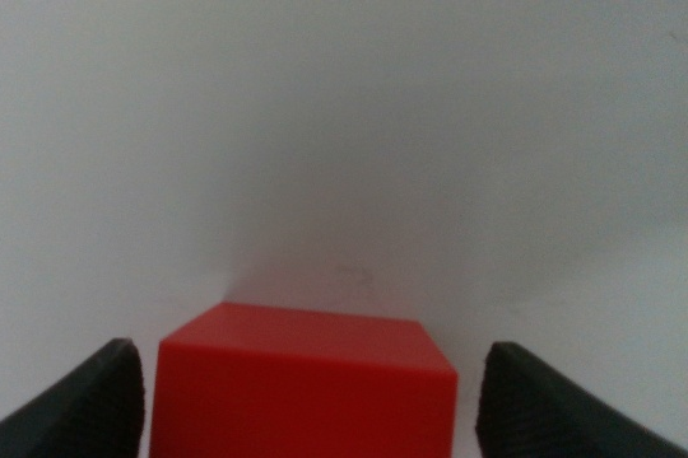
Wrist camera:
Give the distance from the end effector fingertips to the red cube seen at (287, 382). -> Approx. 2.0 cm
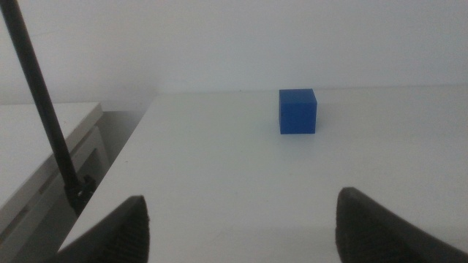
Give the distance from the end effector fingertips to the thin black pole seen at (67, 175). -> Approx. 41.5 cm
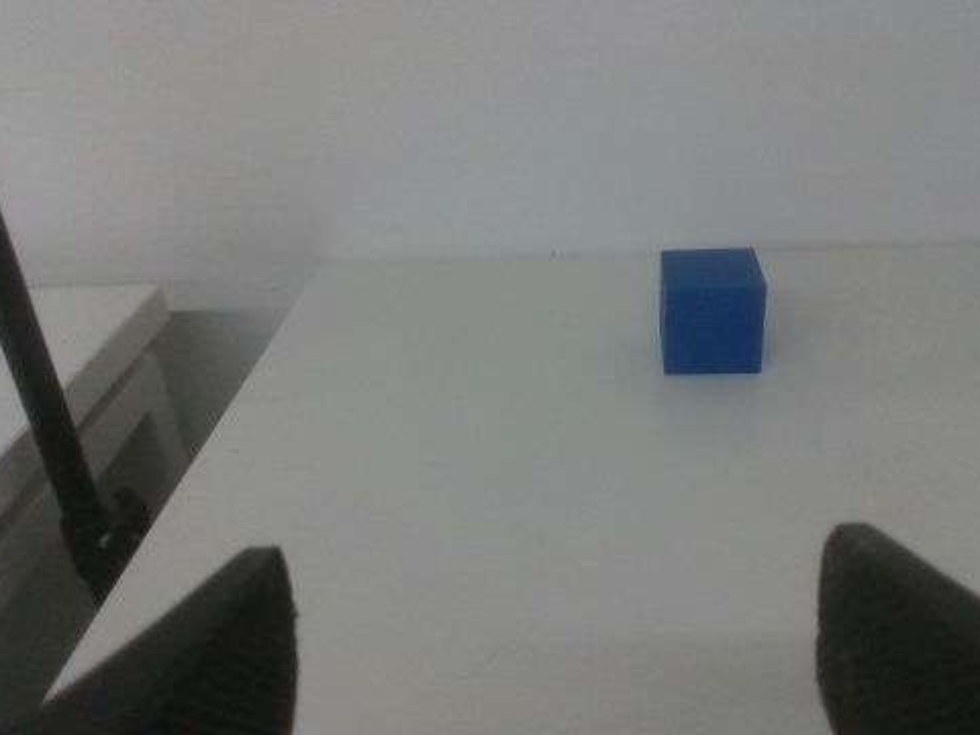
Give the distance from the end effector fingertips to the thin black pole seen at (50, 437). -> Approx. 40.2 cm
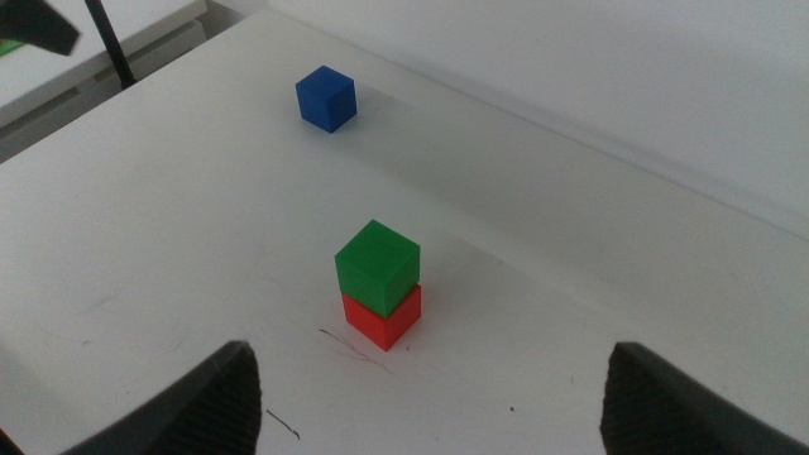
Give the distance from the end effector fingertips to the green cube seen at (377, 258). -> Approx. 33.1 cm
